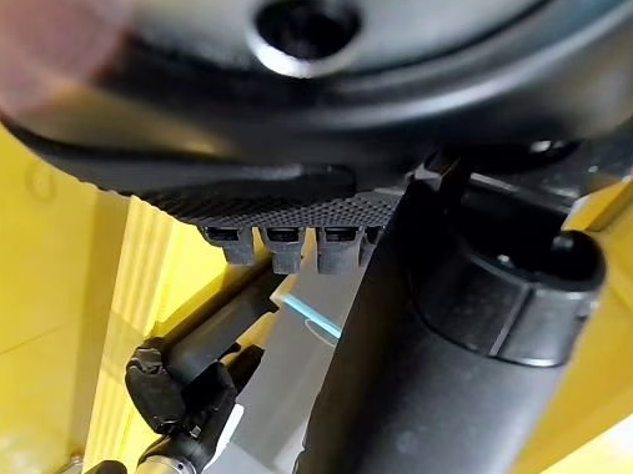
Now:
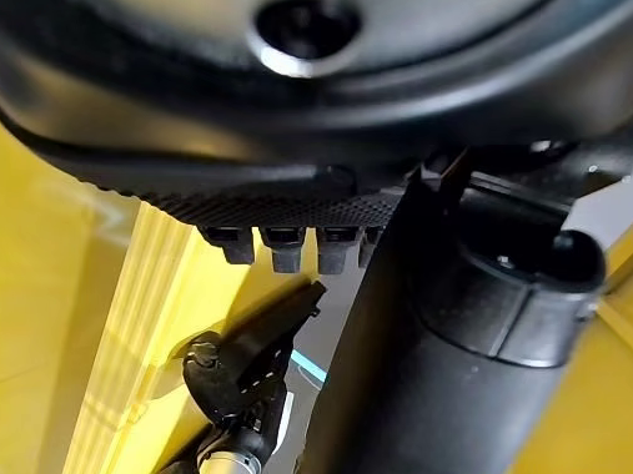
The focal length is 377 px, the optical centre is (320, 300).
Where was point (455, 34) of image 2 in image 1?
on the gripper
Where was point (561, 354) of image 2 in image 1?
on the gripper
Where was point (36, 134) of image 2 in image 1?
on the gripper
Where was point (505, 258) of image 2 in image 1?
on the gripper
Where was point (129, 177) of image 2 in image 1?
on the gripper
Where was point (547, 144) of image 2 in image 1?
on the gripper
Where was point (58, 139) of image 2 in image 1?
on the gripper
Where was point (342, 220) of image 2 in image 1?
on the gripper
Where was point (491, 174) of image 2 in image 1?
on the gripper
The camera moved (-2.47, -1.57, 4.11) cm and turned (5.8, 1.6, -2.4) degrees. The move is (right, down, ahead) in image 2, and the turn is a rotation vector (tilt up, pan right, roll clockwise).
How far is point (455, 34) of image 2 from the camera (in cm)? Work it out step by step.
Match in image 1: it moves with the camera, so can't triangulate
Estimated depth ≈ 4.6 cm
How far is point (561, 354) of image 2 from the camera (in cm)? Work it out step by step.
Match in image 1: it moves with the camera, so can't triangulate
Estimated depth ≈ 6.6 cm
